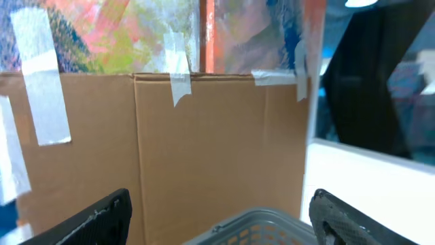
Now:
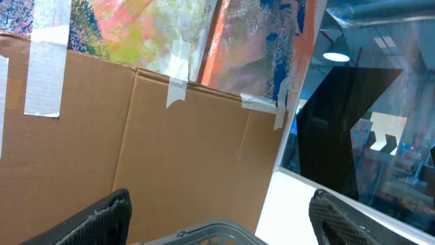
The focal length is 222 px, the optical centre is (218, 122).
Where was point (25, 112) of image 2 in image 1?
[39, 143]
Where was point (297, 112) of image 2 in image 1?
[322, 74]
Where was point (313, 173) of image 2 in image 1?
[353, 139]
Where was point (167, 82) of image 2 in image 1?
[168, 79]
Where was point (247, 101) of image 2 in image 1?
[260, 78]
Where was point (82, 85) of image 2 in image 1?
[84, 104]
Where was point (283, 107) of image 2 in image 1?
[304, 74]
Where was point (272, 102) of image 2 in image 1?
[289, 72]
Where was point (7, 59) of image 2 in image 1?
[7, 98]
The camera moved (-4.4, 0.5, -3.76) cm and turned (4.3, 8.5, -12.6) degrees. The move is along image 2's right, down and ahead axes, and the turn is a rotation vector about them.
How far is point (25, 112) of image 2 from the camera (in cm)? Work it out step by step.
Same point in image 1: (39, 143)
Lens distortion: small
Without the rotation = (39, 143) rotated by (-4.3, -8.5, 12.6) degrees = (-26, 114)
Shift in x = -26 − 25 = -51 px
Pixels from centre = -26 − 218 = -244 px
Depth = (focal length × move right − pixels from centre × move ahead) ÷ shift = (222 × (-4.4) − (-244) × (-3.76)) ÷ (-51) = (-976.8 − 917.44) ÷ (-51) = -1894.24 ÷ (-51) = 37.1 cm
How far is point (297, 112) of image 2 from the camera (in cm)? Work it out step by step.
Same point in image 1: (322, 74)
Lens distortion: small
Without the rotation = (322, 74) rotated by (-4.3, -8.5, 12.6) degrees = (289, 112)
Shift in x = 289 − 297 = -8 px, too small to triangulate
Estimated depth ≈ 88.5 cm
